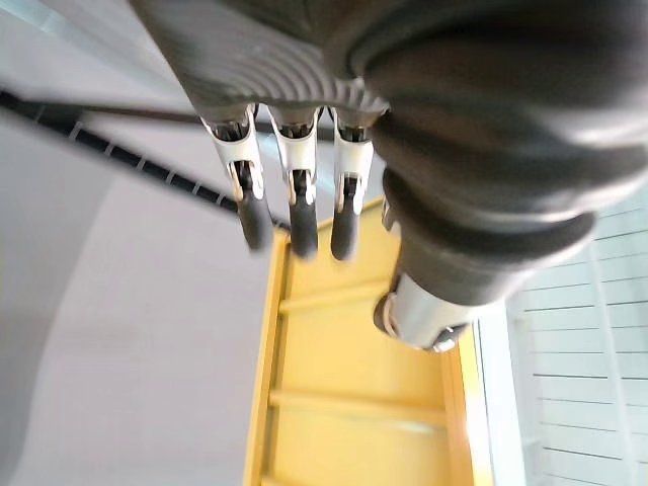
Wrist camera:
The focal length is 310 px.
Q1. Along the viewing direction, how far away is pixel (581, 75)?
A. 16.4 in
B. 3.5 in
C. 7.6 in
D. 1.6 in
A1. D

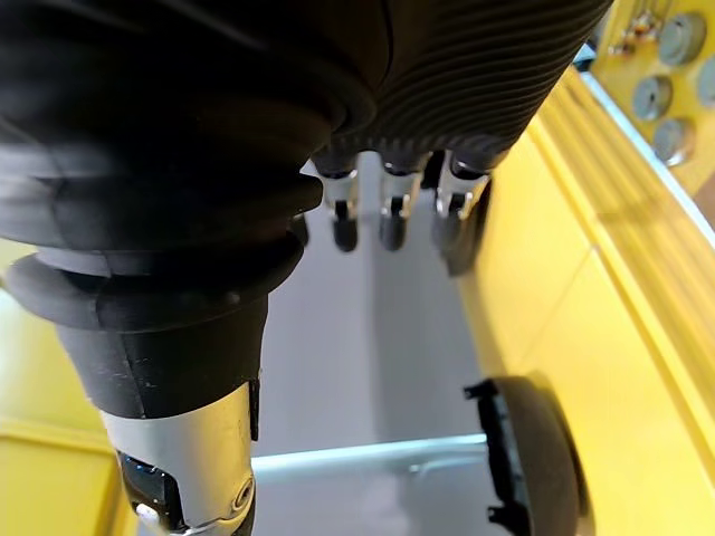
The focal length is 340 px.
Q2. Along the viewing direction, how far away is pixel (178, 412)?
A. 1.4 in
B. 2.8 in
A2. B

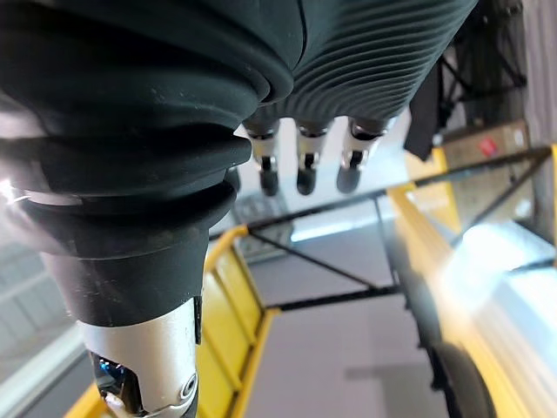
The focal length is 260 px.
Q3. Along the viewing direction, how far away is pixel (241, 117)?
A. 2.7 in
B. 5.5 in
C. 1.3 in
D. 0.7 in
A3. A

